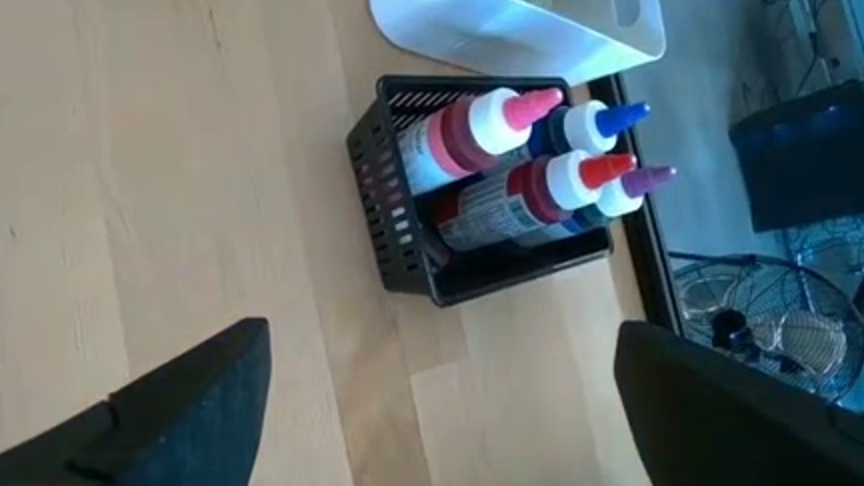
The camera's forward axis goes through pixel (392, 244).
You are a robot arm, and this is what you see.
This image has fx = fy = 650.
**Question:** Provide the 3D position vector of the tiny bottle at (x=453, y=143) in the camera's frame, axes x right, y down, z forward, in centimeters.
**Answer:** (2.9, -4.4, 30.0)

